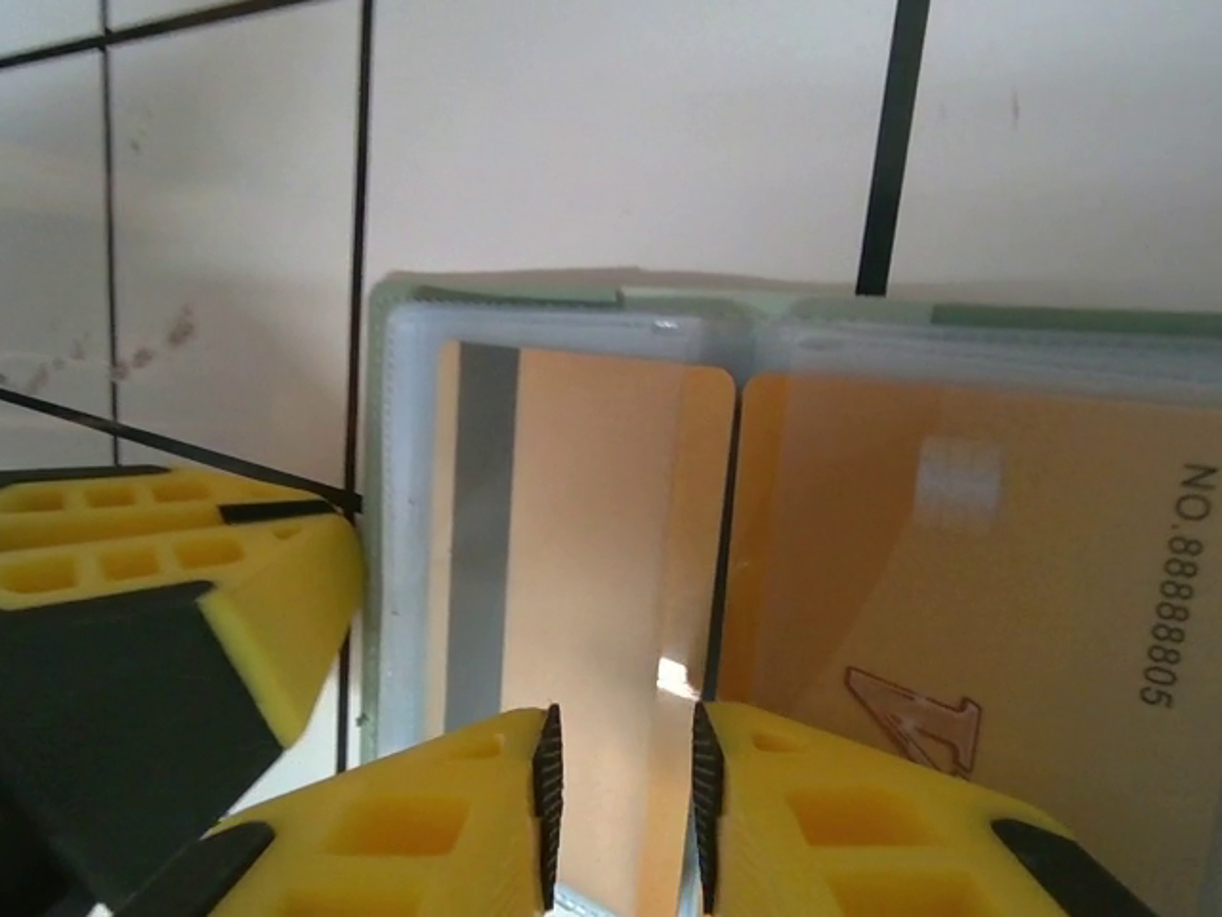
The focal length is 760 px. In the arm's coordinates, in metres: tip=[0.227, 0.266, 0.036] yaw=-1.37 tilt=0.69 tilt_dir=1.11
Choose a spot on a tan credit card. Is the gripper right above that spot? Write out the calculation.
Tan credit card: at (978, 574)
Going straight down, the gripper lands at: (689, 702)
Offset right in the image ≈ 0.037 m
Offset up in the image ≈ 0.022 m
Image right, in the arm's axes = (cos(yaw), sin(yaw)) = (cos(-1.37), sin(-1.37)) = (0.199, -0.980)
Image up, in the arm's axes = (-sin(yaw), cos(yaw)) = (0.980, 0.199)
Move = offset right × image right + offset up × image up = 0.037 × (0.199, -0.980) + 0.022 × (0.980, 0.199) = (0.029, -0.032) m
New position = tip + move = (0.227, 0.266) + (0.029, -0.032) = (0.256, 0.234) m
Length of the move = √(0.029² + (-0.032)²) = 0.043 m
Lined up (within 0.02 m)? 0.043 ≥ 0.02, so no
